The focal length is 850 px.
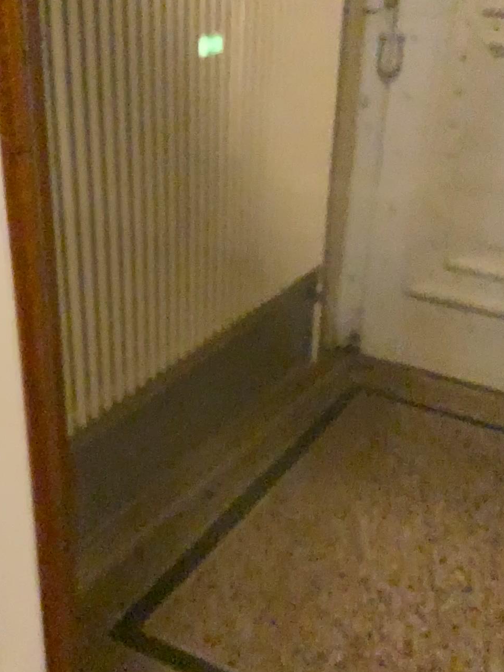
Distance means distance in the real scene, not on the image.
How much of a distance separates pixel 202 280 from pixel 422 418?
3.30 ft

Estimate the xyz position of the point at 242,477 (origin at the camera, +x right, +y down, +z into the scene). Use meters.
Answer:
(-0.03, 0.42, 2.51)

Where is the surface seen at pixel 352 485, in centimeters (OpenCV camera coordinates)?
(29, 44, 250)

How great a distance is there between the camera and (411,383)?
3.05m

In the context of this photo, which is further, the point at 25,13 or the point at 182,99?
the point at 182,99

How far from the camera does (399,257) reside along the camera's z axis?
3.09 meters

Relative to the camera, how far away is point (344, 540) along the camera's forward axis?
2.26m

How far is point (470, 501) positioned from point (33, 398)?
1858 mm

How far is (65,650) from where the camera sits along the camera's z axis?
102cm

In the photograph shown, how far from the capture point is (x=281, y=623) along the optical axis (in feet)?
6.46

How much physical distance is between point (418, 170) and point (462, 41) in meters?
0.45

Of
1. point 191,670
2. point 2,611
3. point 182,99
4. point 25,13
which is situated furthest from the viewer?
point 182,99

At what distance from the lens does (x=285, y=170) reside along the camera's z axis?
2601mm

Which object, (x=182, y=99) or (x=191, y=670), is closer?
(x=191, y=670)

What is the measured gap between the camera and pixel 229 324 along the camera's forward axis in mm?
2562

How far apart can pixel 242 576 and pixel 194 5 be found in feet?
4.47

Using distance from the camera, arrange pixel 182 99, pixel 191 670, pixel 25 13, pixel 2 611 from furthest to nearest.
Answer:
pixel 182 99, pixel 191 670, pixel 2 611, pixel 25 13

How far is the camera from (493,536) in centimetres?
230

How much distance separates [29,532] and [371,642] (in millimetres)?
1233

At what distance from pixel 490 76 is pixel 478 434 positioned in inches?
45.8

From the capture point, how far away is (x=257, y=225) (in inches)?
99.4

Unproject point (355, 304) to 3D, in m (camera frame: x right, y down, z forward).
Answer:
(0.39, -0.12, 3.20)

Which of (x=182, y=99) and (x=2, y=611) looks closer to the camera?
(x=2, y=611)
